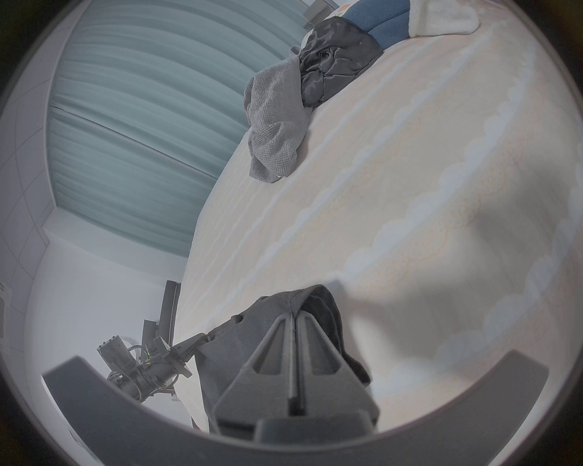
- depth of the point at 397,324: 2.8 inches
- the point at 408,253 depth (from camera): 3.2 inches
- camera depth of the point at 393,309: 3.0 inches
